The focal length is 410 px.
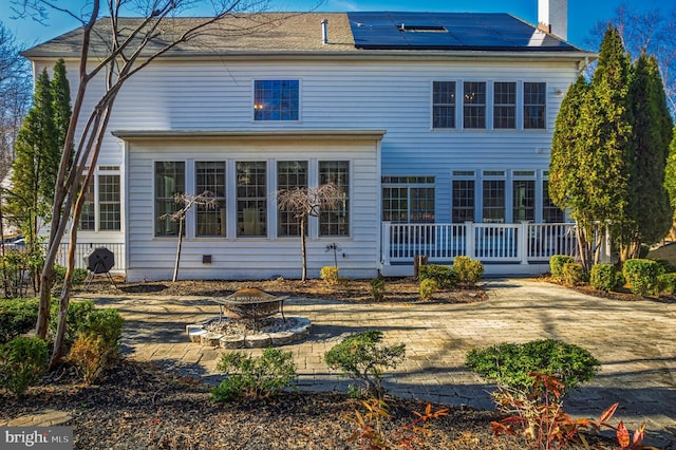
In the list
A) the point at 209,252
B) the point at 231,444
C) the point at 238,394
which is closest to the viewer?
the point at 231,444

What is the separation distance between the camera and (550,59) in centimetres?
1283

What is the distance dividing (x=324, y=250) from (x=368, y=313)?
3.91 m

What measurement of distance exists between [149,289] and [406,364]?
7316mm

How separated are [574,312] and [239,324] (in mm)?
5771

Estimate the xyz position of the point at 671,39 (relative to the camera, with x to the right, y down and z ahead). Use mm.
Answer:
(18264, -10159, 22422)

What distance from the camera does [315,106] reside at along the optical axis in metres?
12.9

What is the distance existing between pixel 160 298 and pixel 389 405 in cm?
689

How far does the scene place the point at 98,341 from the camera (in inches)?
157

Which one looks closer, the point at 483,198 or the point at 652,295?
the point at 652,295

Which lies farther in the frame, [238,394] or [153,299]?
[153,299]

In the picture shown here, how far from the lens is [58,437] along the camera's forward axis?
9.42 feet

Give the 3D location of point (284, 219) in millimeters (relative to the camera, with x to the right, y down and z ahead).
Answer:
(-1448, -158, 11109)

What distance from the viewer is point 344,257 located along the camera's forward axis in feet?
36.2

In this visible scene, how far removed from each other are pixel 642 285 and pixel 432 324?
5.27 m

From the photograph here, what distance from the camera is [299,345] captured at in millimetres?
5434

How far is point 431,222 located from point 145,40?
9.89 metres

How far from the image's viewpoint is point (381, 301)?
8.26 metres

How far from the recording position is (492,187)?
42.9ft

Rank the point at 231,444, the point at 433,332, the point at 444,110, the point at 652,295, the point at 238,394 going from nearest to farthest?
the point at 231,444, the point at 238,394, the point at 433,332, the point at 652,295, the point at 444,110

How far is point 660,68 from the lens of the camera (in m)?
23.0

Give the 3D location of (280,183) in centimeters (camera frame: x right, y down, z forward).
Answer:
(-157, -113, 1112)

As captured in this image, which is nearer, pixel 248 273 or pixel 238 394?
pixel 238 394
